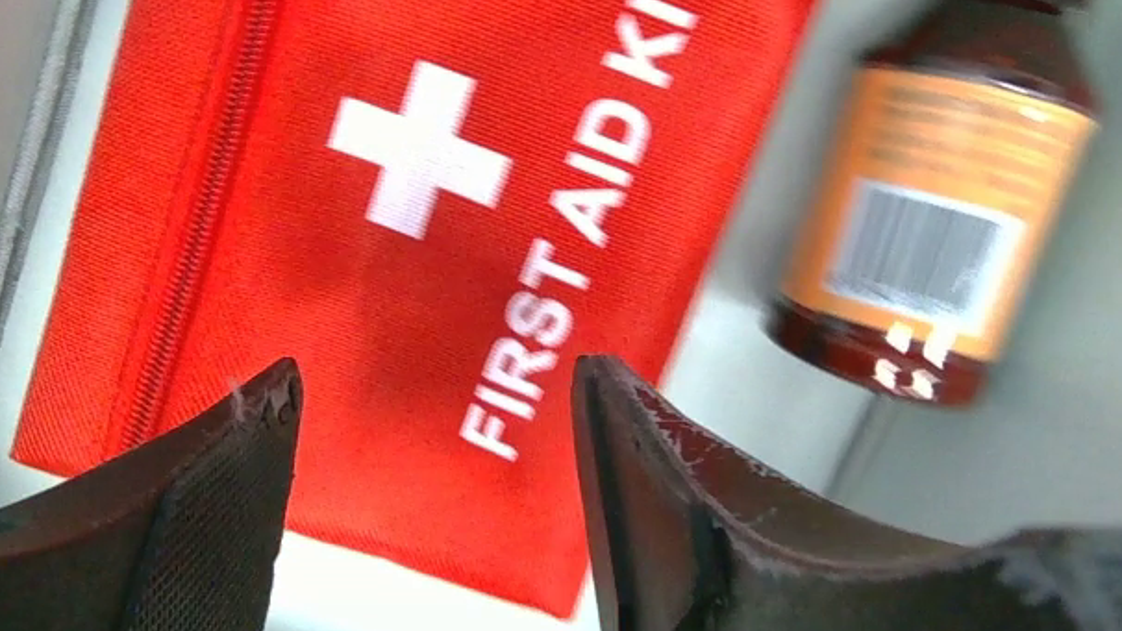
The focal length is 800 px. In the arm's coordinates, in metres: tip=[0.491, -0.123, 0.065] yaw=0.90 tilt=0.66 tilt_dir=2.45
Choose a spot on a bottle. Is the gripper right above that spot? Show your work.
Bottle: at (969, 121)
Where the gripper would land: (454, 343)
Error right in the image ~ 0.092 m
Error up in the image ~ 0.047 m
Image right, in the arm's axes = (cos(yaw), sin(yaw)) = (cos(0.90), sin(0.90)) = (0.622, 0.783)
Image up, in the arm's axes = (-sin(yaw), cos(yaw)) = (-0.783, 0.622)
Move = error right * image right + error up * image up = 0.092 * (0.622, 0.783) + 0.047 * (-0.783, 0.622) = (0.020, 0.101) m
Goal = tip + move = (0.491, -0.123) + (0.020, 0.101) = (0.511, -0.022) m
Length of the move = sqrt(0.020**2 + 0.101**2) = 0.103 m
Lined up (within 0.02 m)? 0.103 >= 0.02, so no
